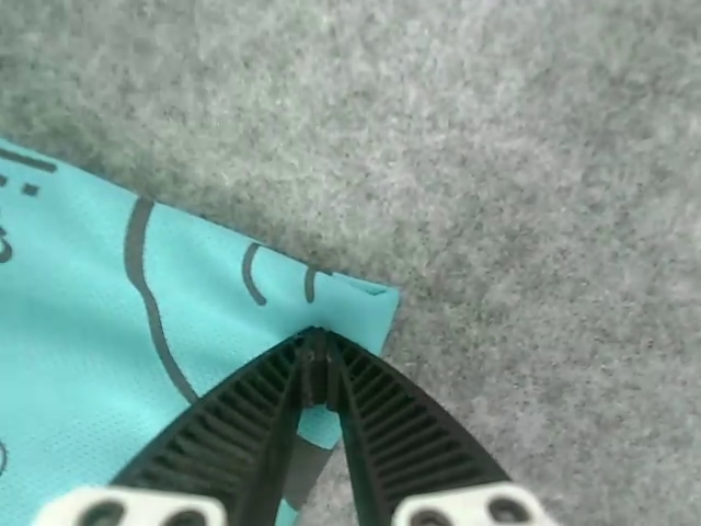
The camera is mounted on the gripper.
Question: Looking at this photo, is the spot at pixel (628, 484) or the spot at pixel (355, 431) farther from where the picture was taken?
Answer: the spot at pixel (628, 484)

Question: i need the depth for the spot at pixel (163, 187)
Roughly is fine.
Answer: 12 centimeters

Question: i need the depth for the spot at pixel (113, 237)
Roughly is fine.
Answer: 11 centimeters

